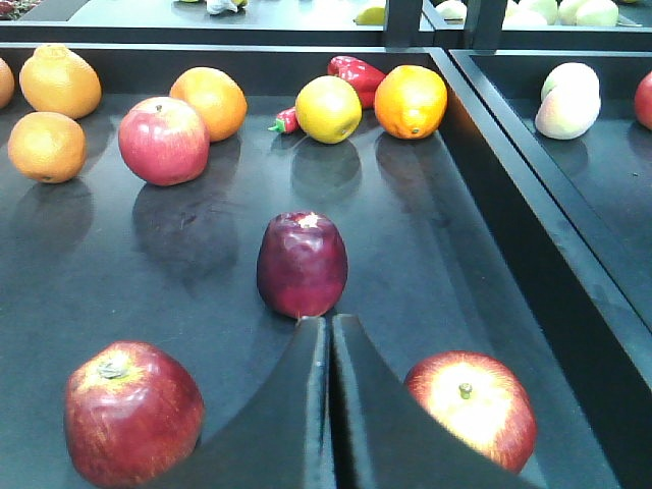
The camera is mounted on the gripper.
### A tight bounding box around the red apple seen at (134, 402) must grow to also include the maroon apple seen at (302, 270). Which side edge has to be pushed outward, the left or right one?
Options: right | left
right

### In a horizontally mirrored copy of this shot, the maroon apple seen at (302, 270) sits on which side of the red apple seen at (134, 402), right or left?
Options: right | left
left

